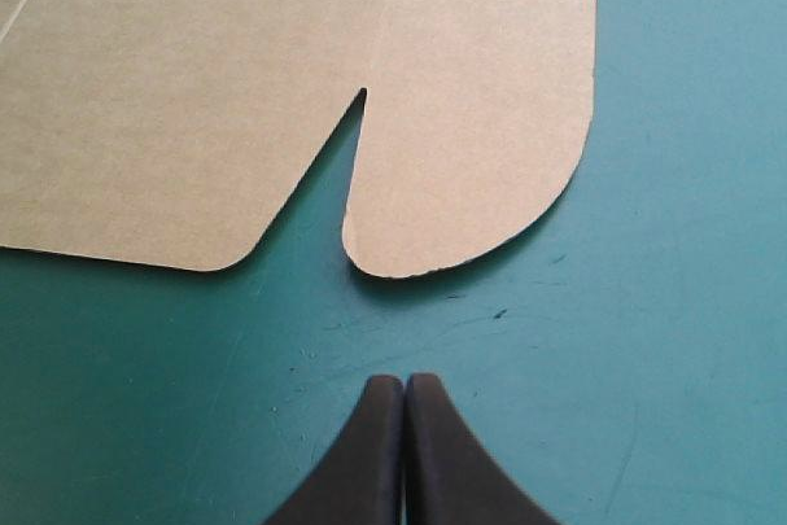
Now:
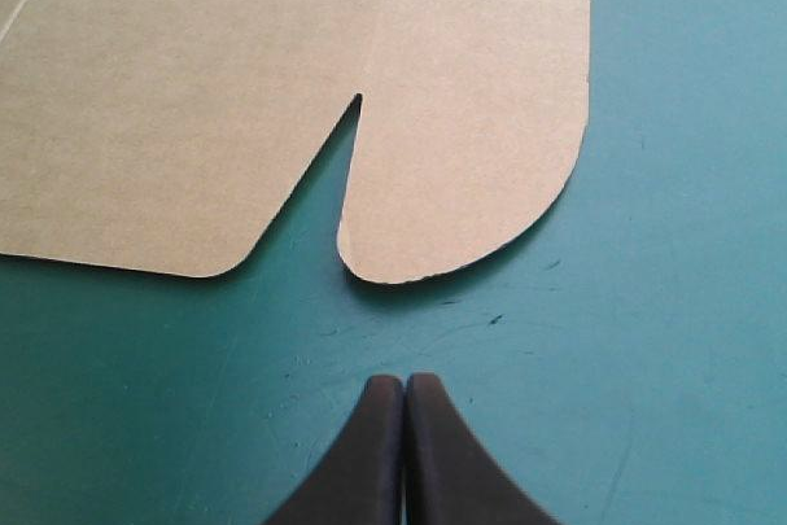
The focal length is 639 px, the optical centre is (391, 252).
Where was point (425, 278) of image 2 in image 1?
[430, 272]
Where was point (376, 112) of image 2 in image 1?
[381, 106]
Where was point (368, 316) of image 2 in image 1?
[373, 310]
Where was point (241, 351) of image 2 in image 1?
[246, 345]
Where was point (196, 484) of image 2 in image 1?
[201, 476]
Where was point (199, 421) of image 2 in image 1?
[203, 414]
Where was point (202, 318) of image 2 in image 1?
[207, 311]
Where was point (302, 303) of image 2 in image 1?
[307, 297]
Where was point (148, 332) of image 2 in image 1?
[153, 325]
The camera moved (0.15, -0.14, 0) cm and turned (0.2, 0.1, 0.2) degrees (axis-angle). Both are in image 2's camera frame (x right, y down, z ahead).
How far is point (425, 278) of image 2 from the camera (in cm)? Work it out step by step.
In image 1: (430, 272)
Lens distortion: small
With the camera's turn undone = (430, 272) rotated by (-0.2, -0.1, -0.2) degrees = (429, 274)
Parallax in x = 429 − 425 = 4 px, too small to triangulate
Depth ≈ 23.6 cm
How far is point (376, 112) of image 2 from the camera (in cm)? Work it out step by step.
In image 1: (381, 106)
Lens distortion: small
With the camera's turn undone = (381, 106) rotated by (-0.2, -0.1, -0.2) degrees = (379, 108)
Parallax in y = 108 − 112 = -4 px, too small to triangulate
Depth ≈ 27.0 cm
